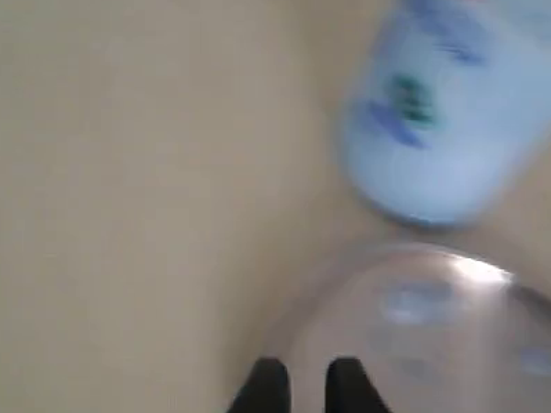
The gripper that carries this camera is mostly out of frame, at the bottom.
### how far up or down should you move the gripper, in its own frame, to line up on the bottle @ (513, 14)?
5.7 centimeters up

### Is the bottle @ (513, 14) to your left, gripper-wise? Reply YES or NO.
NO

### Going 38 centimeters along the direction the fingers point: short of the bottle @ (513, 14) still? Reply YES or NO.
NO

